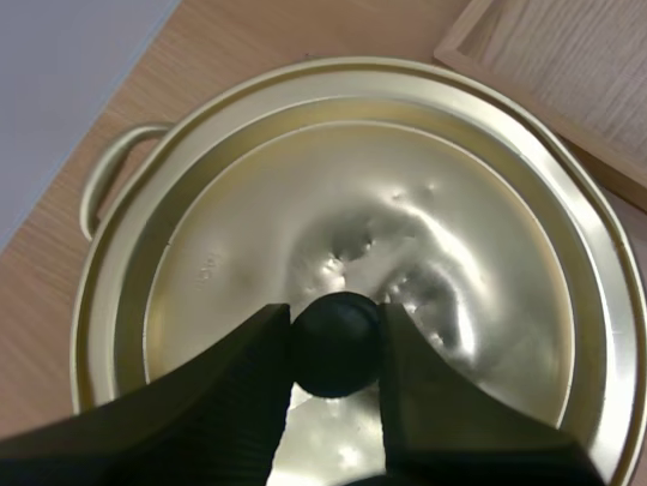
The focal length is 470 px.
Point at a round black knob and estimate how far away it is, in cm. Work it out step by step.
Pixel: (337, 351)
Endpoints: (336, 293), (336, 397)
Apparent size = 397 - 293 = 104 px
True size ~ 2.7 cm
Depth = focal length * true size / apparent size = 470 * 2.7 / 104 = 12.2 cm
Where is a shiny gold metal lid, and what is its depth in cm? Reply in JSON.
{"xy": [388, 210], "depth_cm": 14.5}
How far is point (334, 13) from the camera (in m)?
0.244
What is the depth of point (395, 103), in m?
0.142
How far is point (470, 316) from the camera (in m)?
0.139
